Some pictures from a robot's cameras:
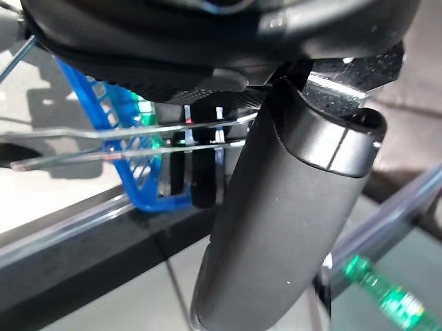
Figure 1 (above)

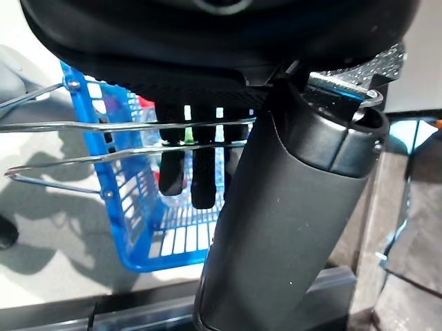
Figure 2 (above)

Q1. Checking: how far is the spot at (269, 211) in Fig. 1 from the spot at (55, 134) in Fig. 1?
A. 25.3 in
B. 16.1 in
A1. A

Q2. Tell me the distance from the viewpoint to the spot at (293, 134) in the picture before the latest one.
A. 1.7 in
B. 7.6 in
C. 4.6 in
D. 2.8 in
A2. D

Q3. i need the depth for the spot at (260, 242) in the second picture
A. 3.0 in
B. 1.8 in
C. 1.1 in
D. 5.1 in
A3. A

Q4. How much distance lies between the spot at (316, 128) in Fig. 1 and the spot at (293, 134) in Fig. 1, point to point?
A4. 0.3 in

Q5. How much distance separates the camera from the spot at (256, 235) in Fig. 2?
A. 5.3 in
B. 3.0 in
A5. B

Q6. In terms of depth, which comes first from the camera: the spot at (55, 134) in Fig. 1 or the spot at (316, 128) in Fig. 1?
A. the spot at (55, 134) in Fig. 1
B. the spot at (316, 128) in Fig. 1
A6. B

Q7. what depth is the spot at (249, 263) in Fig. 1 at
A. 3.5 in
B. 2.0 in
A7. A

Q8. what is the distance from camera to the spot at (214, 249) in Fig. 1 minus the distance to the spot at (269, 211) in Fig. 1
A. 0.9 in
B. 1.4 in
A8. A

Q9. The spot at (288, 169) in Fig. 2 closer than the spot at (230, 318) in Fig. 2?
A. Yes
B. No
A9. A

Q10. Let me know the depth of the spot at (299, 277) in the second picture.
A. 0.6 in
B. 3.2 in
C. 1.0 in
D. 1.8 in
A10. B

